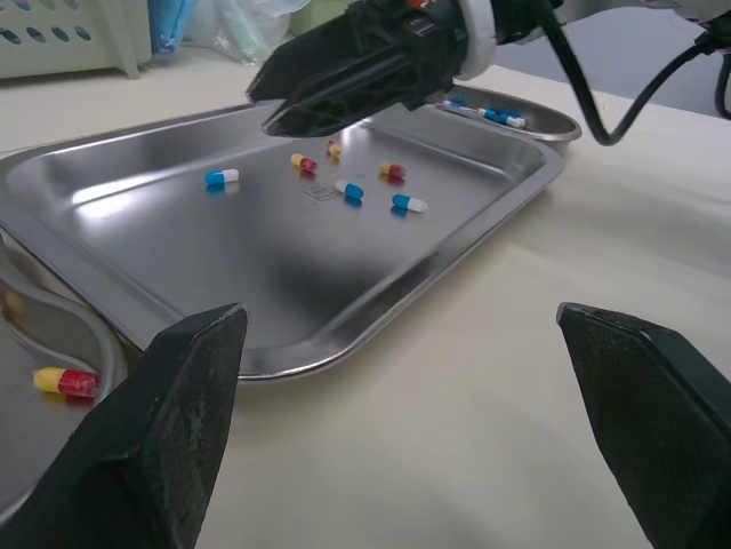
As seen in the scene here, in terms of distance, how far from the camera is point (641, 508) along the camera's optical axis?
0.073 metres

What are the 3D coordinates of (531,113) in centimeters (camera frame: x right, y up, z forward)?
(15.9, 15.6, 43.5)

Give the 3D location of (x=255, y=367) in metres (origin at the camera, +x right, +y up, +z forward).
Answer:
(-0.032, -0.026, 0.127)

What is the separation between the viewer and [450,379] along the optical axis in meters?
0.164

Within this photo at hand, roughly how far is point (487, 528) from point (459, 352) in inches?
2.63

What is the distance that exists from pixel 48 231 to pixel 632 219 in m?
0.326

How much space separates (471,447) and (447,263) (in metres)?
0.075

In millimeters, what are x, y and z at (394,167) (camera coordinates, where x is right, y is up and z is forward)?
(18, 73, 307)

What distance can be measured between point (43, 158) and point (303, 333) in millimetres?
169

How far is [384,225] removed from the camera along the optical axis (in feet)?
0.824

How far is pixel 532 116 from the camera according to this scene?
43.4 centimetres

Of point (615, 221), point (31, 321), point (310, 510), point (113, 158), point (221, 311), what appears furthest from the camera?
point (615, 221)

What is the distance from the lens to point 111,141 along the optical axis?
250 mm

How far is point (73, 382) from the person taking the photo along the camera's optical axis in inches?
5.13

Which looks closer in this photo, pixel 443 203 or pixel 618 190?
pixel 443 203

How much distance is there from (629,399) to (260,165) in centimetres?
27.0

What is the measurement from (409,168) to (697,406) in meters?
0.278

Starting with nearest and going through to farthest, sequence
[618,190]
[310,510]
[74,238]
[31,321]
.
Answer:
1. [310,510]
2. [31,321]
3. [74,238]
4. [618,190]

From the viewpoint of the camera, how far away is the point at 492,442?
0.473ft

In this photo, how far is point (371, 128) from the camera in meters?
0.386

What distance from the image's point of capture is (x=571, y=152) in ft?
1.280

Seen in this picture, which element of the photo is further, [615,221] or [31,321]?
[615,221]

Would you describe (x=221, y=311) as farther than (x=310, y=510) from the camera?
No
